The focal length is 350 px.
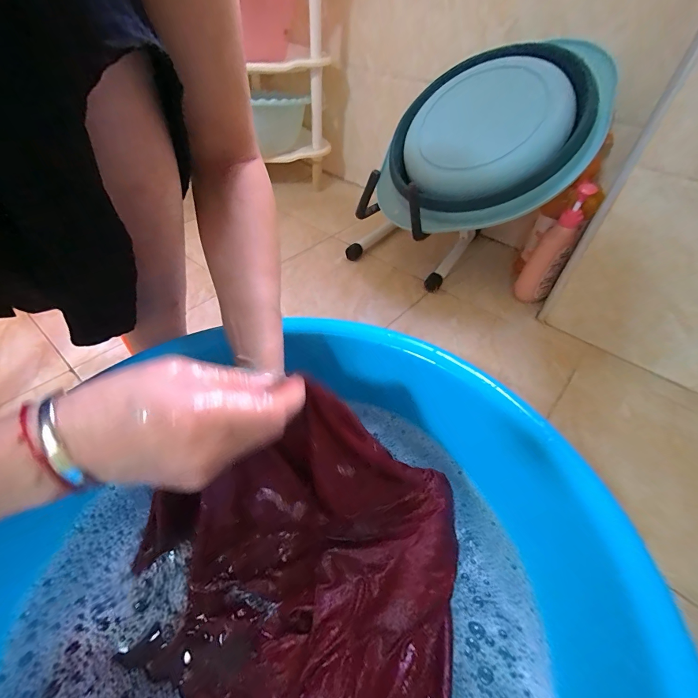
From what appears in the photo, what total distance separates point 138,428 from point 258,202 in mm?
236

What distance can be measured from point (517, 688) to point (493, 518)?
12.4cm

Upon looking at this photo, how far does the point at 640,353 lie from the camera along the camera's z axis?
1.983 feet

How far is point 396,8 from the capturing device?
78.7cm

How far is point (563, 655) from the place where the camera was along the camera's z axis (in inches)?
10.77

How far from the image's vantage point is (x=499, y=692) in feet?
0.88

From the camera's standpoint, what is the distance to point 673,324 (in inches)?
21.84

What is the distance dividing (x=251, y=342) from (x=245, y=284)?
55 mm

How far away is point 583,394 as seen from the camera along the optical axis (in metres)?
0.57

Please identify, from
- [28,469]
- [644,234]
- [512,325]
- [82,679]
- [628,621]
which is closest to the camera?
[28,469]

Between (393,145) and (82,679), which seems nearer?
(82,679)

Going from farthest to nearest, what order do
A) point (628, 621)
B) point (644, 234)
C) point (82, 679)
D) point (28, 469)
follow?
1. point (644, 234)
2. point (82, 679)
3. point (628, 621)
4. point (28, 469)

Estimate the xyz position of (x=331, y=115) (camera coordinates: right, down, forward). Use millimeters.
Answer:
(-51, -684, 1036)

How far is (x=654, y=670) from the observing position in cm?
21.6

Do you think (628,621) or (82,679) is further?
(82,679)

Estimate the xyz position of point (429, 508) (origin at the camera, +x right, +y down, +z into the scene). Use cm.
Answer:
(6.9, 13.8, 30.5)

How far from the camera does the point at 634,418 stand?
529mm

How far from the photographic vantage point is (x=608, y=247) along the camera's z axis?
0.58 m

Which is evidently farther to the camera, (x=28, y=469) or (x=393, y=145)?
(x=393, y=145)

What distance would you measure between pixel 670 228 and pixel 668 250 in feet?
0.11

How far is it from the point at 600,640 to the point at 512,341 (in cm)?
47.3

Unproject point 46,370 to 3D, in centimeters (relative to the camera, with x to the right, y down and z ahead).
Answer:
(-47.2, 3.4, 55.2)

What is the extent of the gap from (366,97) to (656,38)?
0.64 meters
